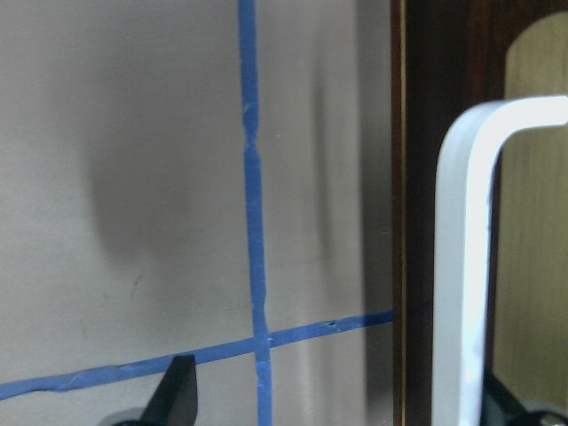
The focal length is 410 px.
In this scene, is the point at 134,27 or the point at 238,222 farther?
the point at 238,222

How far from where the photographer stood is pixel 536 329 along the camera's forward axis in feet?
0.559

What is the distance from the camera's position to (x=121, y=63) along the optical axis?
8.37 inches

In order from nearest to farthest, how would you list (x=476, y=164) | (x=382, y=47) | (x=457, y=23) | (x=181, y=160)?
(x=476, y=164), (x=457, y=23), (x=181, y=160), (x=382, y=47)

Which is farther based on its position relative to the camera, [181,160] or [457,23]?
[181,160]

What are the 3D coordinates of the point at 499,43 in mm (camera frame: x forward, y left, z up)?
(172, -89, 71)

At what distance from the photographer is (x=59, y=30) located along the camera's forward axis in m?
0.201

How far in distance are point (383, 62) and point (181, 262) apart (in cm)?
17.8

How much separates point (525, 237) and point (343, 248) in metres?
0.128

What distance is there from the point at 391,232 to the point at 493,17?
0.150 m

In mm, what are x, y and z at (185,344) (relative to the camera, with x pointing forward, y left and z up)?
(251, 62, -81)

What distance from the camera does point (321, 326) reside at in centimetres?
28.1

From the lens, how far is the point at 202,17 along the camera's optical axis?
0.729 ft

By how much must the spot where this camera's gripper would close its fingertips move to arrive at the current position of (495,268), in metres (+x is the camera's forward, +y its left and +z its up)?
(0.004, -0.072, 0.036)

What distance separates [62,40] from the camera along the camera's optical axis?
7.94 inches

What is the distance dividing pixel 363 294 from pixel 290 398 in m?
0.088

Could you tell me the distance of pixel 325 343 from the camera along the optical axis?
0.936ft

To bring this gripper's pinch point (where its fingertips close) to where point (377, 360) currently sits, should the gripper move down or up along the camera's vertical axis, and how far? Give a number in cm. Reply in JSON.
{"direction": "down", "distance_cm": 5.1}

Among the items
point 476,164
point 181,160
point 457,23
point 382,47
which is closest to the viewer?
point 476,164

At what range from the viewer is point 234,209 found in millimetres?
247

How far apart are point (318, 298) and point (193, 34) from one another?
7.05 inches

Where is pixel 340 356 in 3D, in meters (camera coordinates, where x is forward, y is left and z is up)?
(0.291, -0.037, -0.102)

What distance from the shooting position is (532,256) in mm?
165

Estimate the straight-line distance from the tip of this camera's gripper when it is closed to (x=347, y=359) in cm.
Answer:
14.5

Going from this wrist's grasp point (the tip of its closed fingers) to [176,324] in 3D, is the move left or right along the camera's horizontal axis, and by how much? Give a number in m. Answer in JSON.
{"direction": "left", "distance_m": 0.079}

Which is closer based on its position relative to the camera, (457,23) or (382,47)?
(457,23)

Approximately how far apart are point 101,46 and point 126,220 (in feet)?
0.298
